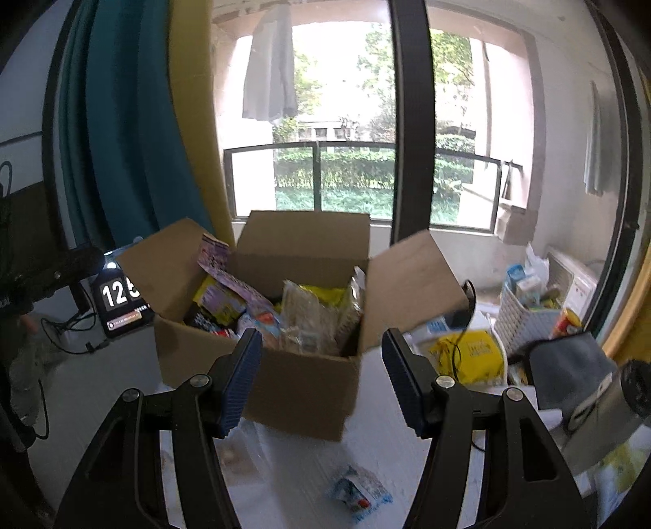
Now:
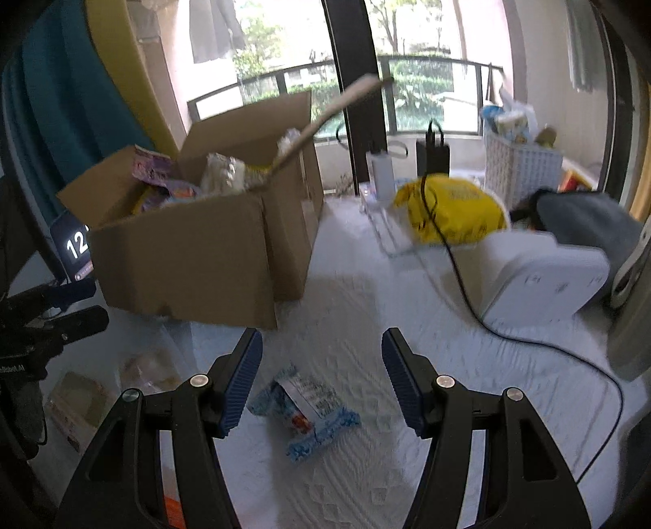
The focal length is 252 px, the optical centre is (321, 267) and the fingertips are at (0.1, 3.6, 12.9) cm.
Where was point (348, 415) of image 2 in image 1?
[386, 497]
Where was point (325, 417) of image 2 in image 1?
[377, 499]
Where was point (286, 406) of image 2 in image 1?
[354, 493]
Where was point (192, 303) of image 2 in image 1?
[267, 412]
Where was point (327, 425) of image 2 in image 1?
[377, 503]
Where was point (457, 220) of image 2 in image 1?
[471, 376]
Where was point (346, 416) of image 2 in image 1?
[386, 497]
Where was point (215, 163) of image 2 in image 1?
[296, 295]
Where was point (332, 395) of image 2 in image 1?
[380, 486]
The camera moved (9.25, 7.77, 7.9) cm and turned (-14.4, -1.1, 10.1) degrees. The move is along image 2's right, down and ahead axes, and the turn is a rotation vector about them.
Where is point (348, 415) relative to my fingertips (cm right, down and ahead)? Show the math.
Same point in image 1: (386, 497)
Lens distortion: too large to triangulate
Estimated depth ≈ 14.7 cm
Right of the camera ≈ 1.8 cm
Down from the camera ≈ 9.9 cm
Offset = (right, down, depth) − fingertips = (1.8, 9.9, 14.7) − (0.1, 3.6, 12.9) = (1.7, 6.3, 1.8) cm
Between the fingers? no
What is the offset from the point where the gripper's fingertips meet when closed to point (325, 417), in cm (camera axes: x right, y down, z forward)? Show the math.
Same point in image 1: (377, 499)
Lens distortion: too large to triangulate
Estimated depth ≈ 13.5 cm
Right of the camera ≈ 0.3 cm
Down from the camera ≈ 9.2 cm
Offset = (right, down, depth) − fingertips = (0.3, 9.2, 13.5) − (0.1, 3.6, 12.9) = (0.2, 5.6, 0.6) cm
Between the fingers? no
